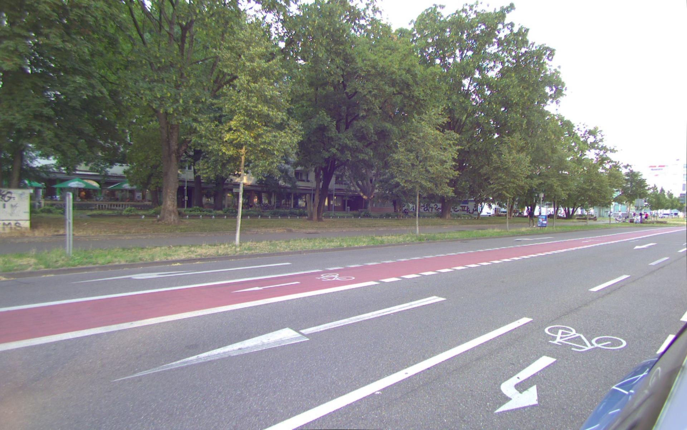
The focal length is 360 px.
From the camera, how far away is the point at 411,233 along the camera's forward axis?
1929cm

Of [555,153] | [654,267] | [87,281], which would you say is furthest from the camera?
[555,153]

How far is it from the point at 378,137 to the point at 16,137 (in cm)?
1449

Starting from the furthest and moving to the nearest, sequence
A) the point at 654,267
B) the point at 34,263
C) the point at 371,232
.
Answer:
the point at 371,232
the point at 654,267
the point at 34,263

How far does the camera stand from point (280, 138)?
37.7ft

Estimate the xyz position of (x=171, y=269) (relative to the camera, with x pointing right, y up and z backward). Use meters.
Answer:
(-4.14, -1.39, -8.82)

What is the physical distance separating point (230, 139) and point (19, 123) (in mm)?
5607

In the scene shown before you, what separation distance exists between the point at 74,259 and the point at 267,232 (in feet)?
31.0

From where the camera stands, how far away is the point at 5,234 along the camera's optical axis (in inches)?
482

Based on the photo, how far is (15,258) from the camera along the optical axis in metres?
8.68

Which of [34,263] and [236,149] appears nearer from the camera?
[34,263]

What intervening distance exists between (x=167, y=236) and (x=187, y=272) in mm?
7259

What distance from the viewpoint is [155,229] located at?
15477 mm

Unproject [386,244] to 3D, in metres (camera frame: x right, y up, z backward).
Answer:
(2.05, -1.38, -15.17)

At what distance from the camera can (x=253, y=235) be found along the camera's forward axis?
16339mm

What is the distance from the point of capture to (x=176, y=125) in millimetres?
17349

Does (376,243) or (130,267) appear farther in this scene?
(376,243)

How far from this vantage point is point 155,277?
7678 millimetres

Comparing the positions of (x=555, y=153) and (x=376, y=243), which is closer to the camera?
(x=376, y=243)

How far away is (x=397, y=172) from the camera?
18.2 metres

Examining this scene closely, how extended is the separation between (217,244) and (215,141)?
3.70 metres

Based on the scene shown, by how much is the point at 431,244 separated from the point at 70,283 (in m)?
13.2

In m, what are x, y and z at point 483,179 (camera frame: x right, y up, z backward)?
(12.69, 2.63, -31.08)
